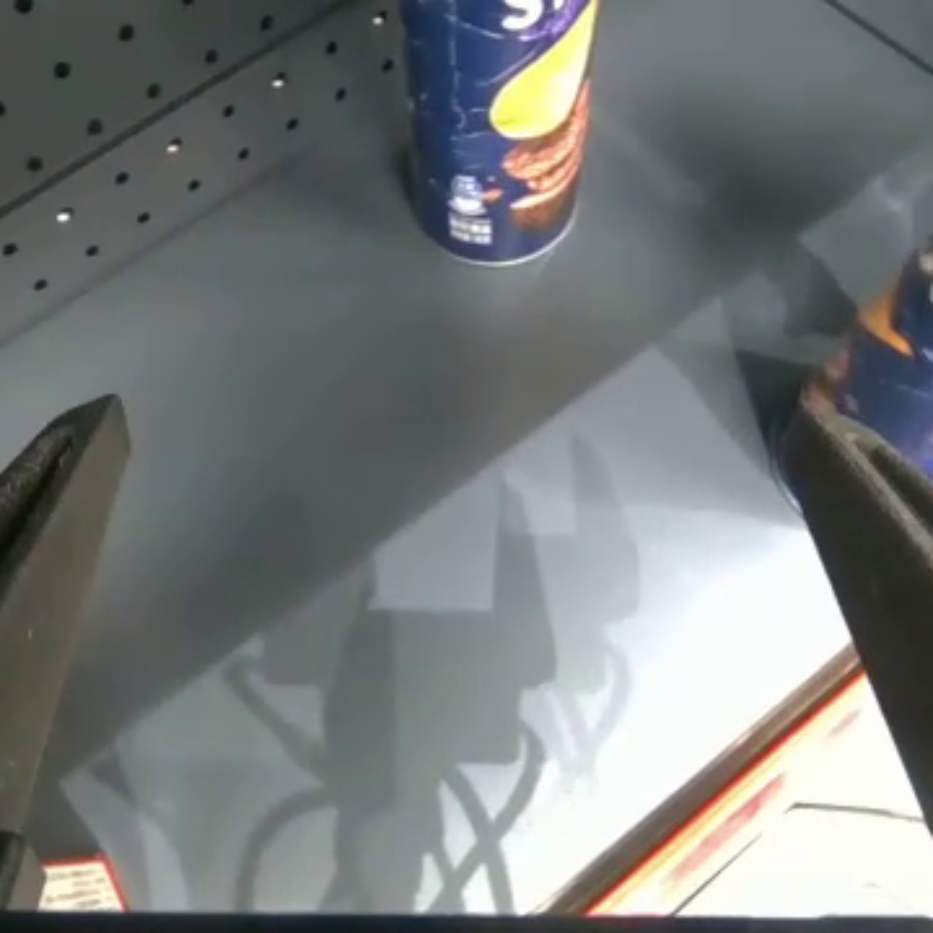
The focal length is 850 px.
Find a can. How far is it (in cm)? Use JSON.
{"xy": [496, 50], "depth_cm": 24.1}
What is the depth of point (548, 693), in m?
0.278
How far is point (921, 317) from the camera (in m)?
0.202
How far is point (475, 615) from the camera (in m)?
0.289
